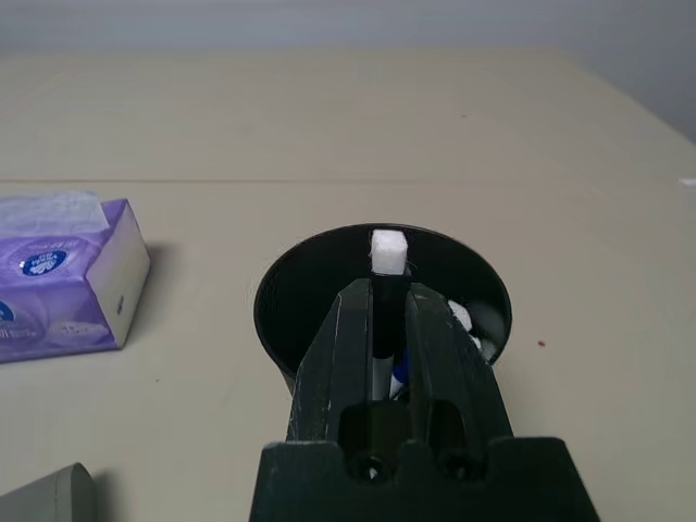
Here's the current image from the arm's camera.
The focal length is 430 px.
Of the surface at (475, 147) and the surface at (97, 285), which has the smaller depth?

surface at (97, 285)

Now find how far the surface at (307, 190) is from the surface at (191, 209). Use cm.

11.2

What's the depth to the surface at (53, 32) in cm?

104.2

How far would I have to move to get from the surface at (53, 32) to the surface at (97, 285) in a straight line in cm?

112.6

Find the distance between the surface at (307, 190) and the camera. Use cm.

42.7

